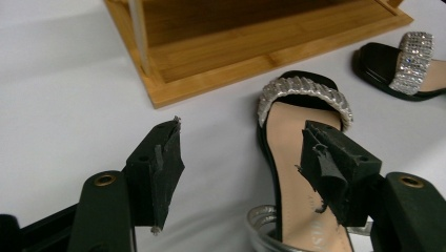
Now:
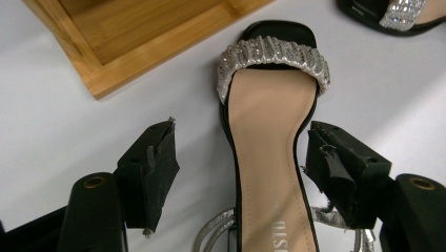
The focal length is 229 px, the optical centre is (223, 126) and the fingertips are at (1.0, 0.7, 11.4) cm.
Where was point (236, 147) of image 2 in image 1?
[274, 159]
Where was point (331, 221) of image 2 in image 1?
[364, 234]
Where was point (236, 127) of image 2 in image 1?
[273, 145]
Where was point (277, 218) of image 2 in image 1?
[314, 219]
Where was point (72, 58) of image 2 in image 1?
[142, 74]
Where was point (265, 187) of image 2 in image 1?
[301, 193]
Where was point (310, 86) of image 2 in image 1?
[335, 124]
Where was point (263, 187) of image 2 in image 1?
[299, 193]
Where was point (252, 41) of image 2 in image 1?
[291, 79]
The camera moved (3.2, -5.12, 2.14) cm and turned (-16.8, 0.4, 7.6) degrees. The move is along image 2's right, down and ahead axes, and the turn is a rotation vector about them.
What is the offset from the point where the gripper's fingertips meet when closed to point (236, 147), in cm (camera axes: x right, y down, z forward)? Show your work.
In image 1: (274, 159)
Lens distortion: small
Without the rotation = (274, 159) rotated by (16.8, -0.4, -7.6) degrees = (272, 85)
Disparity in y = 85 - 147 = -62 px
Pixels from centre = 85 - 126 = -41 px
Depth = (focal length * move down - pixels from centre * move ahead) / disparity = (229 * (-5.12) - (-41) * 2.14) / (-62) = (-1172.48 - (-87.74)) / (-62) = -1084.74 / (-62) = 17.5 cm
Right of the camera = (x - centre x) * depth / focal length = (236 - 223) * 17.5 / 229 = 1.0 cm
Down from the camera = (y - centre y) * depth / focal length = (147 - 126) * 17.5 / 229 = 1.6 cm
From the fingertips = (right, down, depth) - fingertips = (1.0, 1.6, 17.5) - (1.0, 0.7, 11.4) = (0.0, 0.9, 6.1) cm
If I closed now, would that point be between the fingertips? no
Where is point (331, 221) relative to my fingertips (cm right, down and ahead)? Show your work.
In image 1: (364, 234)
Lens distortion: small
Without the rotation = (364, 234) rotated by (16.8, -0.4, -7.6) degrees = (359, 143)
Disparity in y = 143 - 221 = -78 px
Pixels from centre = 143 - 126 = 17 px
Depth = (focal length * move down - pixels from centre * move ahead) / disparity = (229 * (-5.12) - 17 * 2.14) / (-78) = (-1172.48 - 36.38) / (-78) = -1208.86 / (-78) = 15.5 cm
Right of the camera = (x - centre x) * depth / focal length = (331 - 223) * 15.5 / 229 = 7.3 cm
Down from the camera = (y - centre y) * depth / focal length = (221 - 126) * 15.5 / 229 = 6.4 cm
From the fingertips = (right, down, depth) - fingertips = (7.3, 6.4, 15.5) - (1.0, 0.7, 11.4) = (6.3, 5.7, 4.1) cm
If I closed now, would that point be between the fingertips? no
